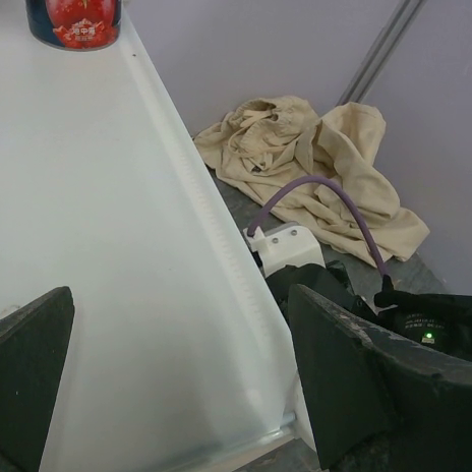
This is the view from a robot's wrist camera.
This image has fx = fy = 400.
The camera is staying still. Which way should the dark can located at <69, 24> move so it's centred from side to side in the photo?
right
Moving 420 mm along the pointing direction, do the gripper's fingertips overshoot the dark can located at <69, 24>? Return a boolean.
true
